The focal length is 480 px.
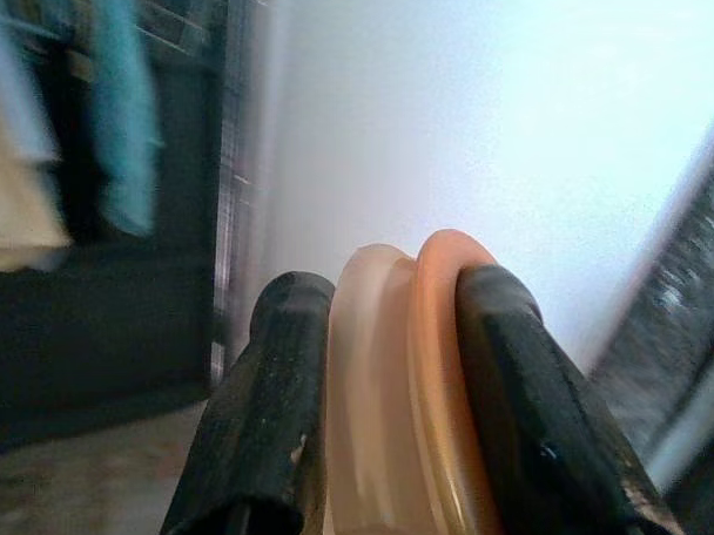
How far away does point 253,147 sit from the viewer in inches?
32.84

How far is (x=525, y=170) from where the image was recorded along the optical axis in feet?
1.37

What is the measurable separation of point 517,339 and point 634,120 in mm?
335

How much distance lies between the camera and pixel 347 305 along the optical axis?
92 millimetres

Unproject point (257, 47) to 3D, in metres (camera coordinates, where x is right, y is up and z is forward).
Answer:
(-0.171, 0.380, 0.817)

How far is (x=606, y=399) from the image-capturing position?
0.45 m

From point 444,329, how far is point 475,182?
425 mm

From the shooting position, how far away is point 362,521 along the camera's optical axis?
71 millimetres

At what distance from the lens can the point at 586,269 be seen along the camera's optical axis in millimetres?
370

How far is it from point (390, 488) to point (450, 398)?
1.6 centimetres

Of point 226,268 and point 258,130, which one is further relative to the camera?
point 226,268

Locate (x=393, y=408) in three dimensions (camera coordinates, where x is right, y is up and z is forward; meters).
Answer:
(0.006, -0.022, 0.074)

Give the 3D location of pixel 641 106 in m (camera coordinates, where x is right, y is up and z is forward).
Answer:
(0.197, 0.111, 0.325)

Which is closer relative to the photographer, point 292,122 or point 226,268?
point 292,122

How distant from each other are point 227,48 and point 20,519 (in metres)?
0.95

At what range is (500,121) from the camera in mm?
441

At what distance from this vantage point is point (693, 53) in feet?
0.97

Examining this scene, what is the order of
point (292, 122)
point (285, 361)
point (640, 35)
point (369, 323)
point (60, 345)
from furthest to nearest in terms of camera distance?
1. point (60, 345)
2. point (292, 122)
3. point (640, 35)
4. point (369, 323)
5. point (285, 361)

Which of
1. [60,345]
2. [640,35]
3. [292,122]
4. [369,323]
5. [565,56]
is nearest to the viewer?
[369,323]

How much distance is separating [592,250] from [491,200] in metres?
0.12

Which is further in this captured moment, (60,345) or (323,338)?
(60,345)

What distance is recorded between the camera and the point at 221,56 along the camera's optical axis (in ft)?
2.72
